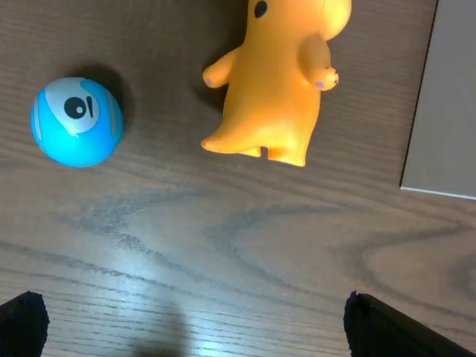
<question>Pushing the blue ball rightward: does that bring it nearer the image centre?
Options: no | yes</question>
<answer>yes</answer>
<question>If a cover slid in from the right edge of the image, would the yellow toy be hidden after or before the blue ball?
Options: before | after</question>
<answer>before</answer>
